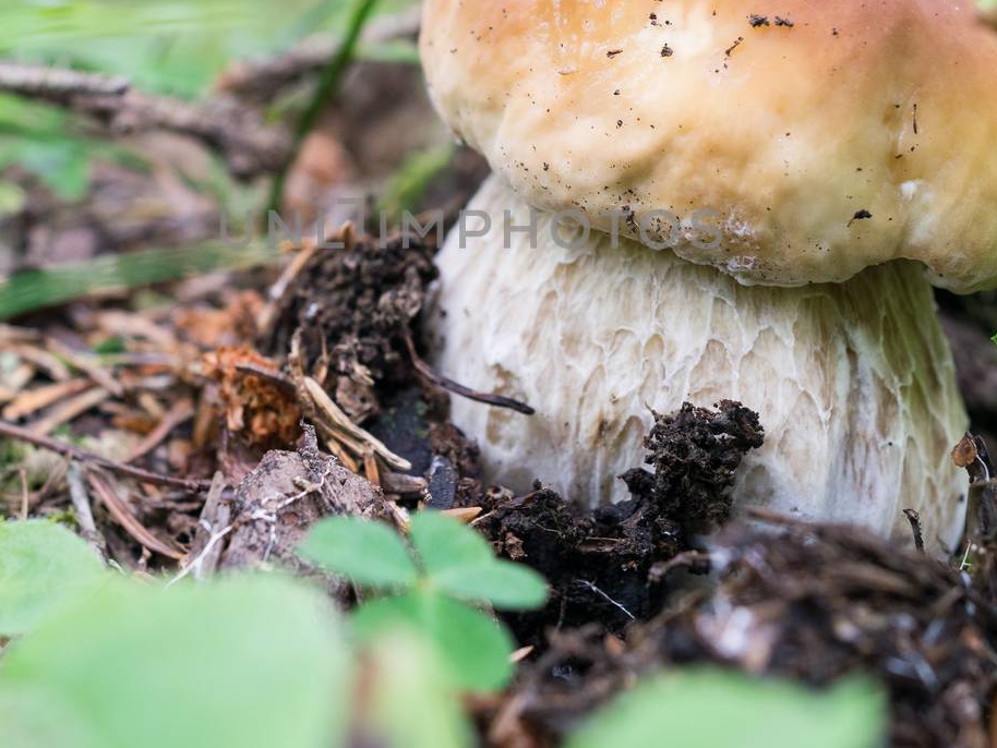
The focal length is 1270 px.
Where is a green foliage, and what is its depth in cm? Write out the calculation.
Location: (431, 589)
Edges: (315, 522), (515, 644)
Apparent size = sqrt((515 - 315)^2 + (644 - 522)^2) = 234 px
Actual size: about 2.5 cm
Depth = focal length * actual size / apparent size = 1270 * 2.5 / 234 = 13.6 cm
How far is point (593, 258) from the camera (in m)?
0.212
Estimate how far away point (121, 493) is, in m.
0.209
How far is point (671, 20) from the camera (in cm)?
17.7
